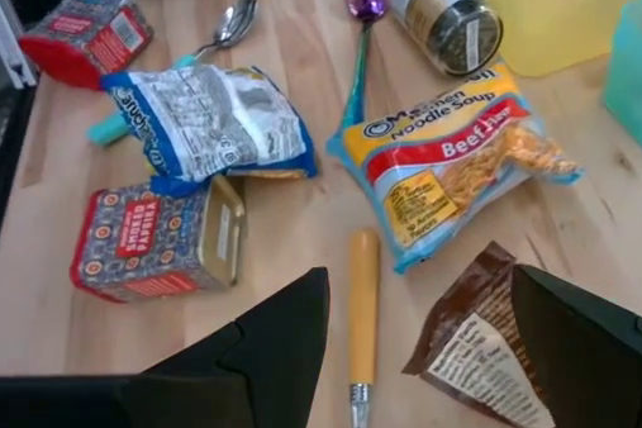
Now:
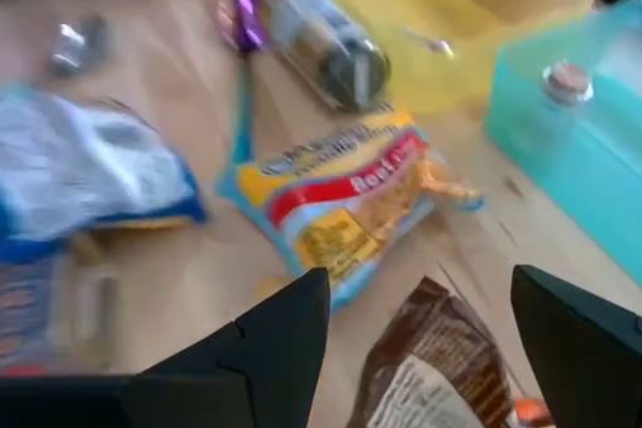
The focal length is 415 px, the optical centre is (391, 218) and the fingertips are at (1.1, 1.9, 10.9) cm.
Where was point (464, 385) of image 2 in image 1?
[521, 350]
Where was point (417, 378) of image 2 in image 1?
[478, 336]
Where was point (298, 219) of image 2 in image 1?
[389, 179]
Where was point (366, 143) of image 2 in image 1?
[461, 110]
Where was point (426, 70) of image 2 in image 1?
[537, 30]
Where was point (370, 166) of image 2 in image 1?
[462, 132]
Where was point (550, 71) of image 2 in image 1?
out of view
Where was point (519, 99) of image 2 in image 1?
out of view
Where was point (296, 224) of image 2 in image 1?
[388, 183]
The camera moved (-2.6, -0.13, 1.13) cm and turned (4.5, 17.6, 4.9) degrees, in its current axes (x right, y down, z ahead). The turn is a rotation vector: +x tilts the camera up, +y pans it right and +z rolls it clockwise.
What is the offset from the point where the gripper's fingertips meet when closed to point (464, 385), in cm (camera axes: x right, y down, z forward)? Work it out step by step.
In image 1: (521, 350)
Lens distortion: small
Corrected for the turn = (521, 350) rotated by (-4.5, -17.6, -4.9) degrees = (403, 373)
Shift in x = 403 − 464 = -61 px
Pixels from centre = 403 − 391 = 12 px
Depth = (focal length × move right − pixels from centre × move ahead) ÷ shift = (415 × (-2.6) − 12 × 1.13) ÷ (-61) = (-1079 − 13.56) ÷ (-61) = -1092.56 ÷ (-61) = 17.9 cm
Right of the camera = (x − centre x) × depth ÷ focal length = (464 − 391) × 17.9 ÷ 415 = 3.1 cm
Down from the camera = (y − centre y) × depth ÷ focal length = (385 − 218) × 17.9 ÷ 415 = 7.2 cm
From the fingertips = (right, down, depth) − fingertips = (3.1, 7.2, 17.9) − (1.1, 1.9, 10.9) = (2.0, 5.3, 7.0) cm
Is that point where the fingertips would close? no
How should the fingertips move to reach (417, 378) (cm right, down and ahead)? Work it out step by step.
In image 1: (478, 336)
Lens distortion: small
Corrected for the turn = (478, 336) rotated by (-4.5, -17.6, -4.9) degrees = (361, 367)
Shift in x = 361 − 417 = -56 px
Pixels from centre = 361 − 391 = -30 px
Depth = (focal length × move right − pixels from centre × move ahead) ÷ shift = (415 × (-2.6) − (-30) × 1.13) ÷ (-56) = (-1079 − (-33.9)) ÷ (-56) = -1045.1 ÷ (-56) = 18.7 cm
Right of the camera = (x − centre x) × depth ÷ focal length = (417 − 391) × 18.7 ÷ 415 = 1.2 cm
Down from the camera = (y − centre y) × depth ÷ focal length = (378 − 218) × 18.7 ÷ 415 = 7.2 cm
From the fingertips = (right, down, depth) − fingertips = (1.2, 7.2, 18.7) − (1.1, 1.9, 10.9) = (0.1, 5.3, 7.8) cm
Is that point where the fingertips would close? no
